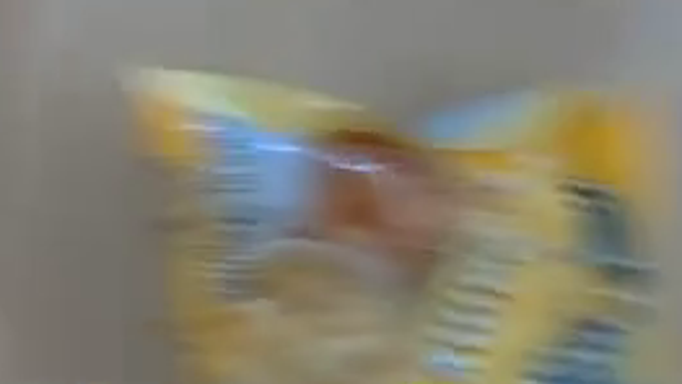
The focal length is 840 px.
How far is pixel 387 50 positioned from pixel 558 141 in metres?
0.04

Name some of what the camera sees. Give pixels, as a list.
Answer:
- packet (398, 372)

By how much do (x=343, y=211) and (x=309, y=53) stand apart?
4.8 centimetres

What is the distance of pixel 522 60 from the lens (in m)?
0.21

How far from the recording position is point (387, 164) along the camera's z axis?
0.538 ft

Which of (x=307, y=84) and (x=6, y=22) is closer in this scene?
(x=6, y=22)

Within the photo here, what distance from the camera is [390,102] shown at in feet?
0.66

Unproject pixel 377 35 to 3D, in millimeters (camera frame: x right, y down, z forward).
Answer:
(7, -35, 199)

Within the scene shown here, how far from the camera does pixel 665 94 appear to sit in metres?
0.23

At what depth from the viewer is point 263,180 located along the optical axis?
0.16 meters

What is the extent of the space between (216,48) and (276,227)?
0.165ft

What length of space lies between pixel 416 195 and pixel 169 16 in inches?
2.60

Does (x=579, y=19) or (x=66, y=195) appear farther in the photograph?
(x=579, y=19)

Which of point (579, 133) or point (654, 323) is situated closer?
point (579, 133)

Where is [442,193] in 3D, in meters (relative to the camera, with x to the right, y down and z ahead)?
(0.018, 0.001, 0.168)

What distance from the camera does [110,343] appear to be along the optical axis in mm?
178

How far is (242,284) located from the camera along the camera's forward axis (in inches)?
6.15

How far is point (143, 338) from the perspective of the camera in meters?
0.18
